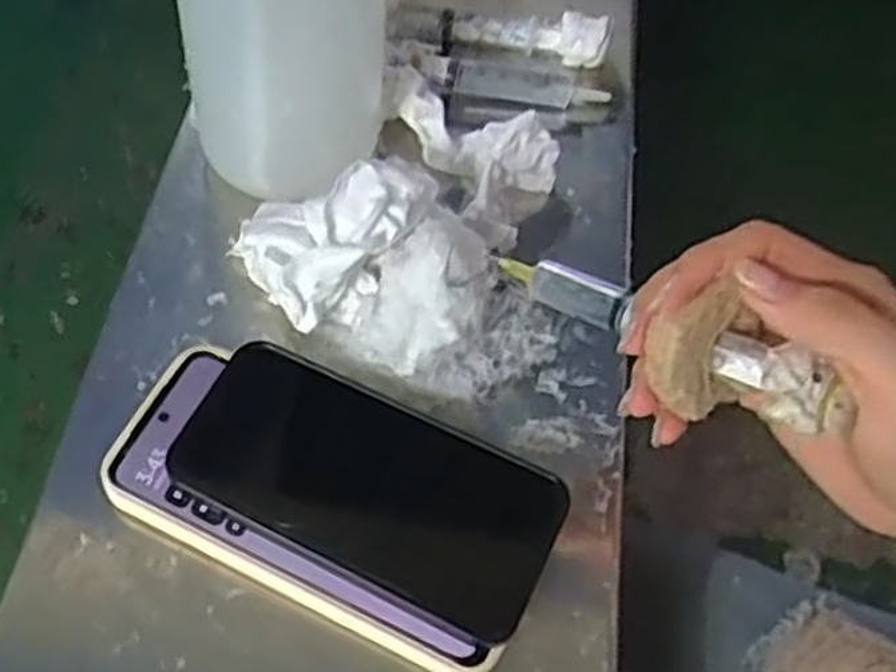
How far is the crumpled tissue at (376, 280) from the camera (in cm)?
42.0
